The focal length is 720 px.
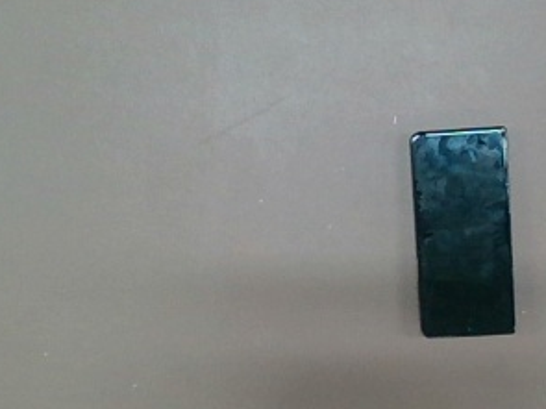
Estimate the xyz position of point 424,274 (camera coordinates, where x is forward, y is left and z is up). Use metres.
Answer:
(0.533, -0.115, -0.053)

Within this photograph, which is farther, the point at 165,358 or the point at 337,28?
the point at 165,358

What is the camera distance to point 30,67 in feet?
1.85

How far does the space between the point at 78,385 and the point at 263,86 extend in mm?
274

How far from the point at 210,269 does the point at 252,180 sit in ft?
0.25

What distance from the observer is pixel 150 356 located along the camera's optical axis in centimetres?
56.9

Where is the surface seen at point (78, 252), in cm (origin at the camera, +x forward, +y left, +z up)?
(57.0, 14.7, -3.7)

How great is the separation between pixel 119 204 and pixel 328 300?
0.575ft

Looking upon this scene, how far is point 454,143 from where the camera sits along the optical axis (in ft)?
1.72

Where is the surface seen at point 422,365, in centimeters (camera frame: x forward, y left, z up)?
(54.2, -11.6, -12.5)

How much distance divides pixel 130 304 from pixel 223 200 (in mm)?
109

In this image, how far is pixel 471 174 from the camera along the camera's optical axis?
52.3 cm

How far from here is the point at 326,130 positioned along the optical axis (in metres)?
0.54

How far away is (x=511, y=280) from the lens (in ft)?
1.72

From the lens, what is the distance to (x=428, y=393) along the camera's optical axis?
543 mm

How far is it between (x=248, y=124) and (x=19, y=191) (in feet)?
0.60

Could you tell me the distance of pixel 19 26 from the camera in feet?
1.85

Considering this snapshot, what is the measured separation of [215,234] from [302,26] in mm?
168

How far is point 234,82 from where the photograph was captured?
1.790ft
